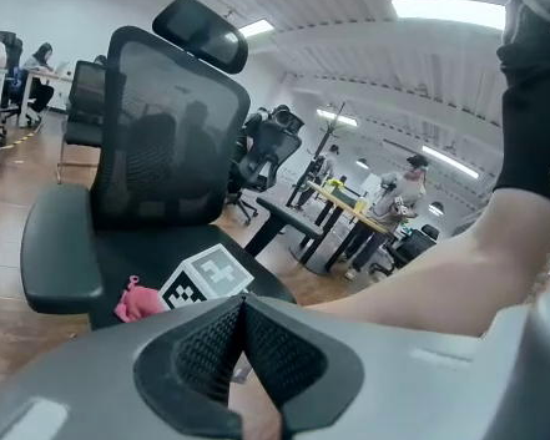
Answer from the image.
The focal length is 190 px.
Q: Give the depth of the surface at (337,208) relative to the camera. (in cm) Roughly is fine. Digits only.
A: 162
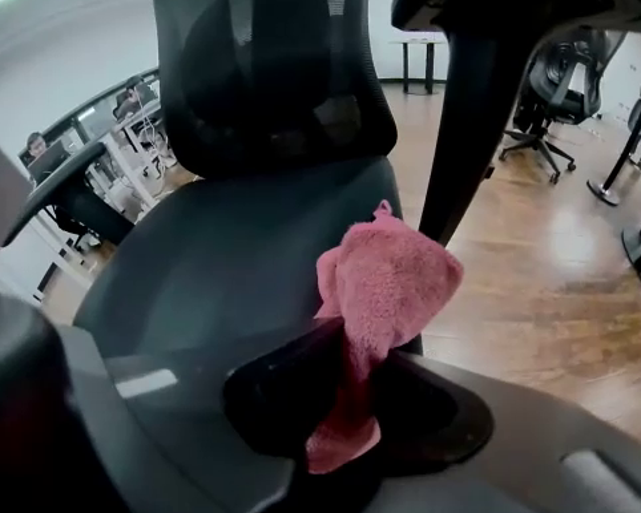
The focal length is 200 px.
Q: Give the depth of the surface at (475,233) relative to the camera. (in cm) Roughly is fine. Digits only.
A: 65
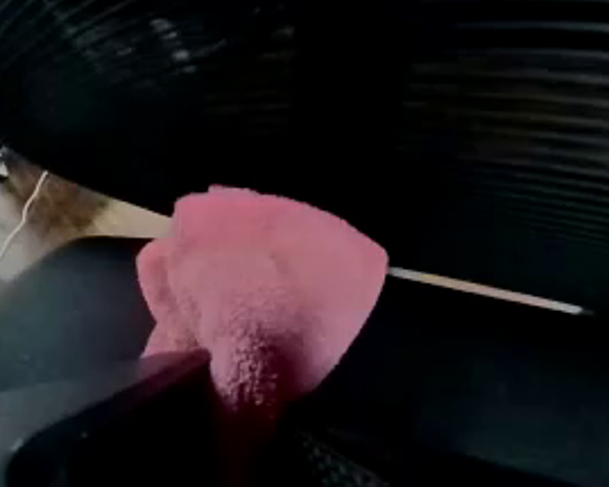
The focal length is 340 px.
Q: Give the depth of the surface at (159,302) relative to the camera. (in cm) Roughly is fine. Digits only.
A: 13
